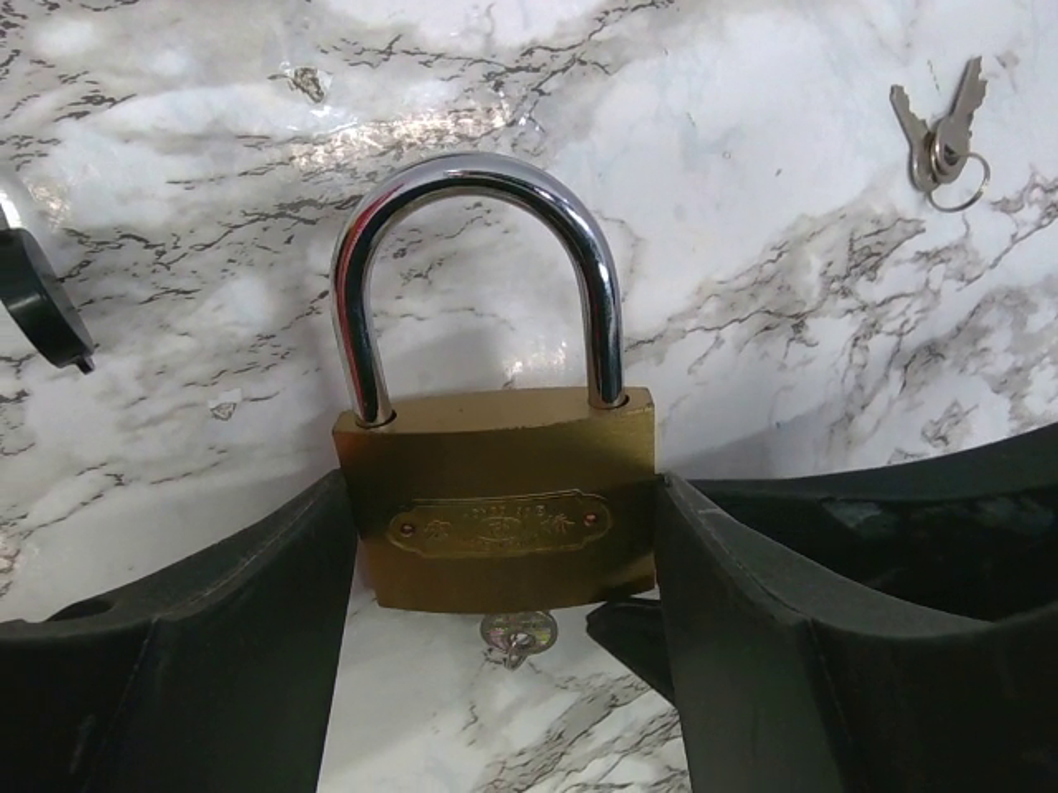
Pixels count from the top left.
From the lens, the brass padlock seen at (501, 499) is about 13.6 cm away.
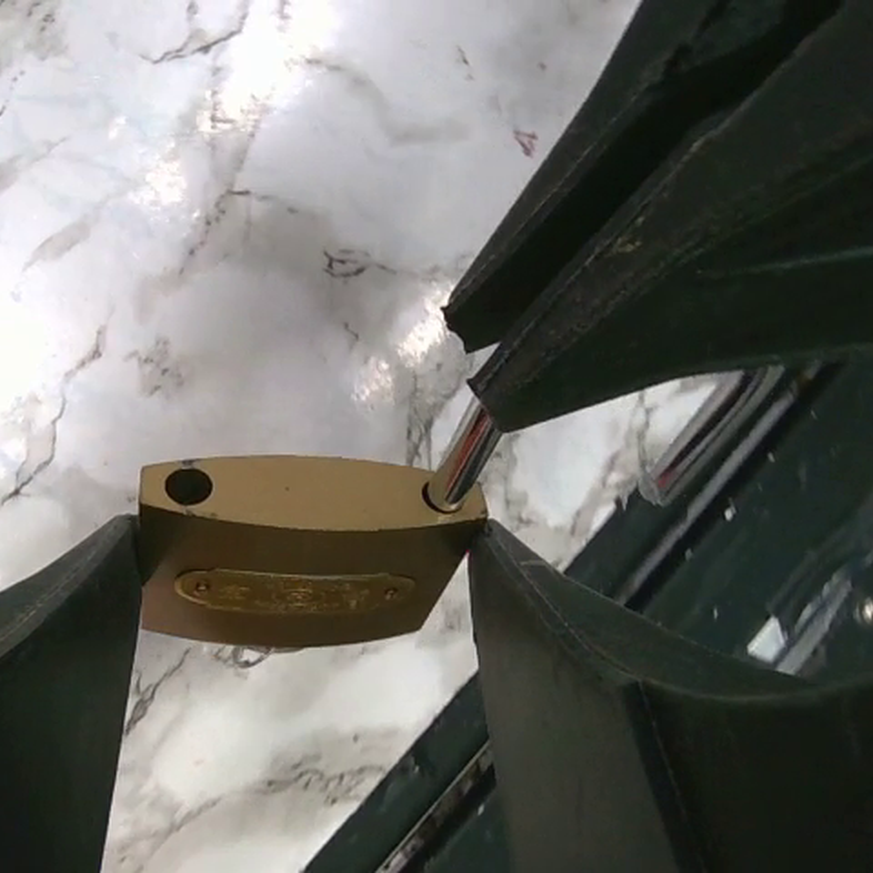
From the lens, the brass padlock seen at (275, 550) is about 13.2 cm away.
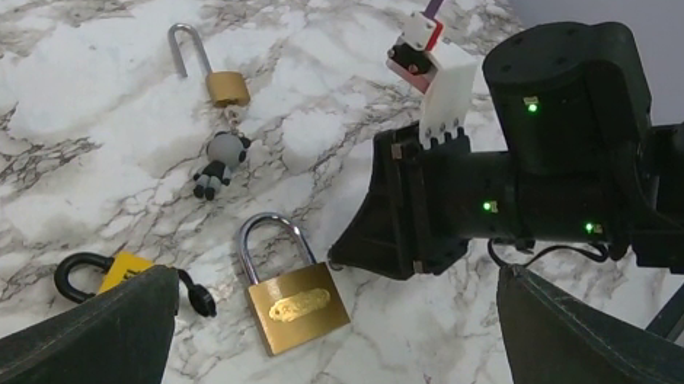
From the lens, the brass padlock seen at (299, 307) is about 40.4 cm away.
